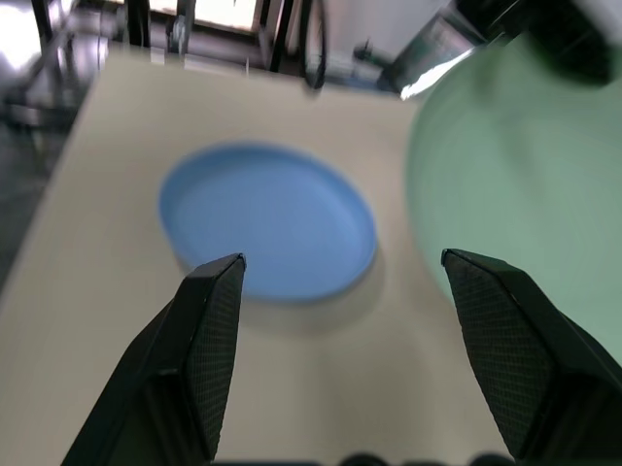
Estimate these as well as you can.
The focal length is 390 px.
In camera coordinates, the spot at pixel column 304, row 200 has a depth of 0.358 m.
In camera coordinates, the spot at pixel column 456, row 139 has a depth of 0.206 m.
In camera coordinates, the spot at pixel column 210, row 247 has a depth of 0.288 m.
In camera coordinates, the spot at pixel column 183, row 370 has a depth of 0.060 m.
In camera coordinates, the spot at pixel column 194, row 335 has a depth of 0.066 m.
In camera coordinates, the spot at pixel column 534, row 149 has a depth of 0.206 m.
